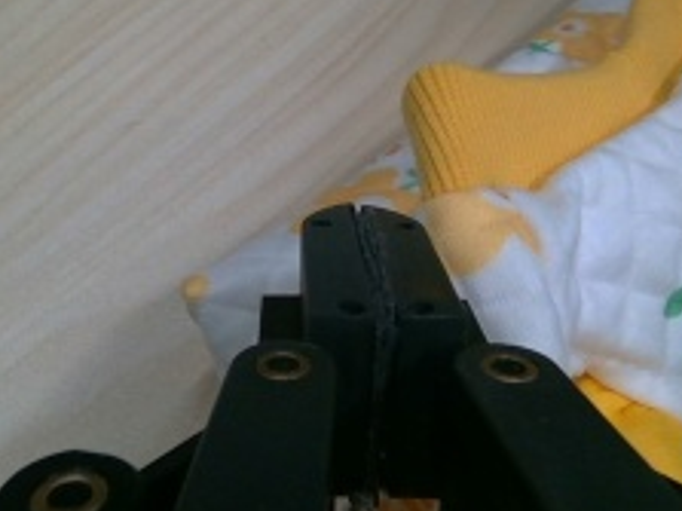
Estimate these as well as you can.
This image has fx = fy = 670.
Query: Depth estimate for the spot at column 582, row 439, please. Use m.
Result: About 0.063 m
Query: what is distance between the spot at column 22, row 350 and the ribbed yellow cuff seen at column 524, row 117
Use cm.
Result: About 11.6 cm
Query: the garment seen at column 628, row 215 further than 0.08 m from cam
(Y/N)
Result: Y
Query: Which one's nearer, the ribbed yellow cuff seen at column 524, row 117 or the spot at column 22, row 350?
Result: The ribbed yellow cuff seen at column 524, row 117
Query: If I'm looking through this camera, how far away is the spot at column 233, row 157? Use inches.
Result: About 6.9 in
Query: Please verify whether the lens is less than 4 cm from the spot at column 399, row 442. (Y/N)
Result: N
